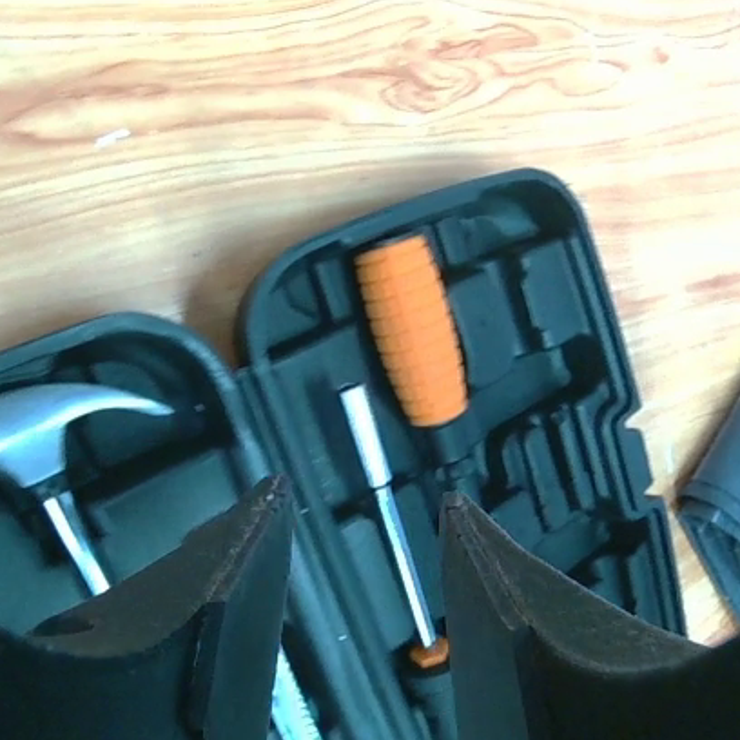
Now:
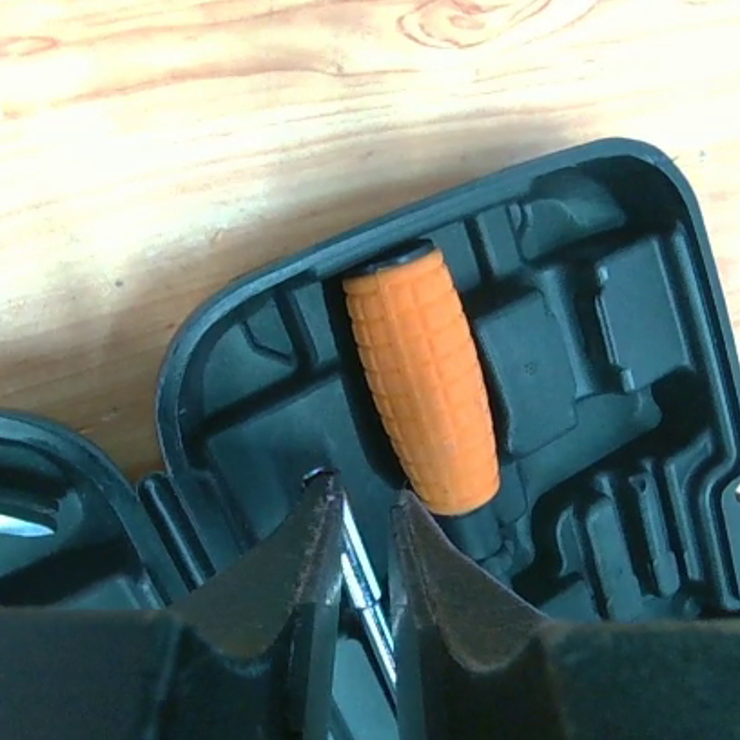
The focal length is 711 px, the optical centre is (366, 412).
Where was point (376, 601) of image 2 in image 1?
[385, 484]
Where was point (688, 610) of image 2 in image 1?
[600, 529]
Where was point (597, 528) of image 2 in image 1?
[533, 449]
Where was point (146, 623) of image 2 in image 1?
on the gripper
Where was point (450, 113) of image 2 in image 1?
[416, 155]
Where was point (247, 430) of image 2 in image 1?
[294, 355]
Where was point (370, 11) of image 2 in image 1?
[364, 85]
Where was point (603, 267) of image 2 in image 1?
[526, 258]
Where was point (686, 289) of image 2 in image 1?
[581, 276]
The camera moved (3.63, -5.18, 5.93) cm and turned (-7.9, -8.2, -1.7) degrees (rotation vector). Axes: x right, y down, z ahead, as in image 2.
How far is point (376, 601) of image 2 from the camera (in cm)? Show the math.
In image 1: (385, 484)
Lens distortion: small
Corrected for the turn = (385, 484) rotated by (7.9, 8.2, 1.7) degrees = (487, 388)
Shift in y = 388 − 601 = -213 px
Pixels from centre = 388 − 412 = -24 px
Depth = (focal length × move down − pixels from centre × move ahead) ÷ shift = (711 × (-5.18) − (-24) × 5.93) ÷ (-213) = (-3682.98 − (-142.32)) ÷ (-213) = -3540.66 ÷ (-213) = 16.6 cm
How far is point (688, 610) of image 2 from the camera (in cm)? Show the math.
In image 1: (600, 529)
Lens distortion: small
Corrected for the turn = (600, 529) rotated by (7.9, 8.2, 1.7) degrees = (713, 442)
Shift in y = 442 − 610 = -168 px
Pixels from centre = 442 − 412 = 30 px
Depth = (focal length × move down − pixels from centre × move ahead) ÷ shift = (711 × (-5.18) − 30 × 5.93) ÷ (-168) = (-3682.98 − 177.9) ÷ (-168) = -3860.88 ÷ (-168) = 23.0 cm
